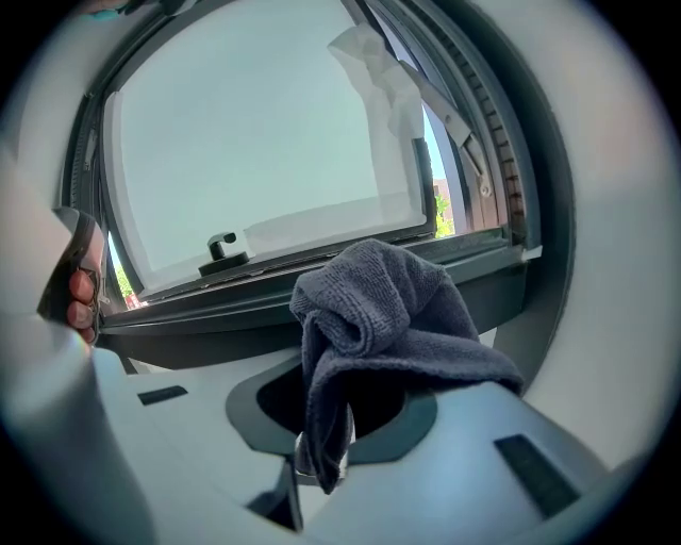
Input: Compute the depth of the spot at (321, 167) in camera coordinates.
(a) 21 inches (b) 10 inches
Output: (b) 10 inches
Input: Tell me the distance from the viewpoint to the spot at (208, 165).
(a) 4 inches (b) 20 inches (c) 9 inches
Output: (c) 9 inches
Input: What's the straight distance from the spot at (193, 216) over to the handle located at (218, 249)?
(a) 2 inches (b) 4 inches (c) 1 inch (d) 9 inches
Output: (b) 4 inches
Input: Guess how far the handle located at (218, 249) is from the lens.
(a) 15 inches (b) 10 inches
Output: (b) 10 inches
